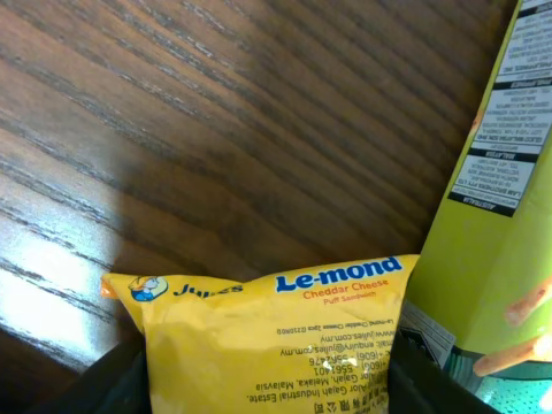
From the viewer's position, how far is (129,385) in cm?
7.0

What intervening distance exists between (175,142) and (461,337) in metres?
0.081

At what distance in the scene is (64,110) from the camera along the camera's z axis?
0.082m

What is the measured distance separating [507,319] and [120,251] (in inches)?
3.60

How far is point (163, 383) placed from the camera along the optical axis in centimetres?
7.5

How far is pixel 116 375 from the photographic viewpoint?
6.5 centimetres

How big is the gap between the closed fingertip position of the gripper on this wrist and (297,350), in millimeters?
24

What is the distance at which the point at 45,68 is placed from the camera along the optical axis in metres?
0.080

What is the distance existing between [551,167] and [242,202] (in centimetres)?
6.8

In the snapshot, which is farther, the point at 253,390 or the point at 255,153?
the point at 255,153

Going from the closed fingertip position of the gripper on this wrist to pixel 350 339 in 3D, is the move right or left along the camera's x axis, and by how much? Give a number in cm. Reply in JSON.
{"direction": "right", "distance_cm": 1.9}

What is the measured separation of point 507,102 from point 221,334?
86mm

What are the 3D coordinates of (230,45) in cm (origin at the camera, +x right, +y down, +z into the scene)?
(-1.1, -3.8, 8.8)

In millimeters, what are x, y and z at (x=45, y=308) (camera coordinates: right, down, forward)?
(-57, 25, 89)

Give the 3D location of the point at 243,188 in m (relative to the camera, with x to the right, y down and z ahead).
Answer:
(-0.008, -0.005, 0.095)

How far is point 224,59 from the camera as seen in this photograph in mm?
88

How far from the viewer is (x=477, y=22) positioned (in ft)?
0.329

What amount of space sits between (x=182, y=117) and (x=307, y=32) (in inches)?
1.45

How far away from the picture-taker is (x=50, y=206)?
0.085 metres

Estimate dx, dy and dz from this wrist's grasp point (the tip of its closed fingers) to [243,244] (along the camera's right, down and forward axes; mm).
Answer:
(-5, -24, 2)

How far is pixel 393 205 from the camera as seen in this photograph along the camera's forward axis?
105 millimetres

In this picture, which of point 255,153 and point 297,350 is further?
point 255,153
